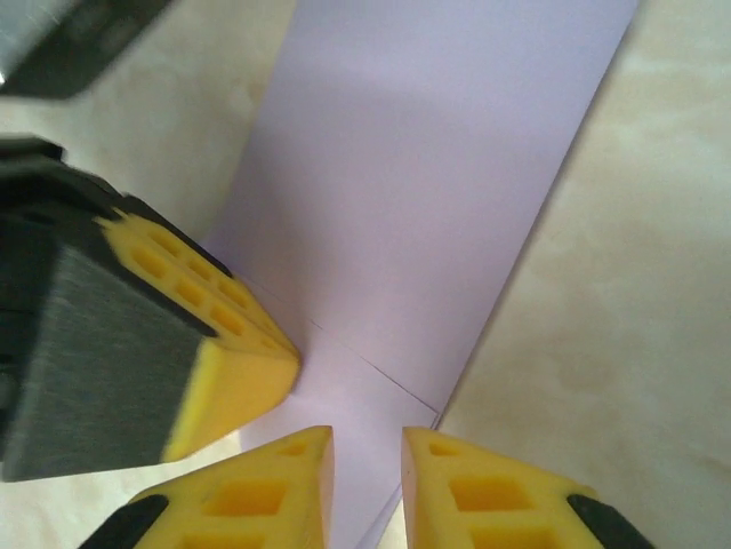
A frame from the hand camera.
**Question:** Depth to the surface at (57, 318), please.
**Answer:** 9.0 centimetres

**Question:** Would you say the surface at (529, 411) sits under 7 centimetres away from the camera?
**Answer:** nope

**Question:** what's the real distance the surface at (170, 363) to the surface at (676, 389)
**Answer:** 10.7 centimetres

